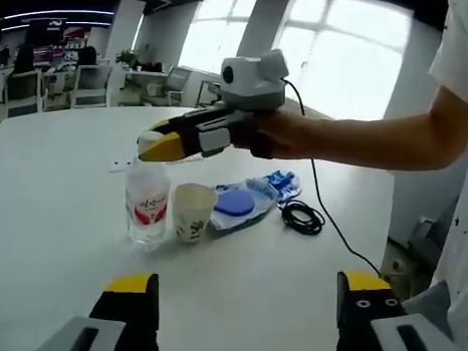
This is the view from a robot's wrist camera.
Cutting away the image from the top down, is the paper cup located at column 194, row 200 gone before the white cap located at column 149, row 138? No.
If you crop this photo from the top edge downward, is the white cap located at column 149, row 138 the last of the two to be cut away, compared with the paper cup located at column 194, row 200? No.
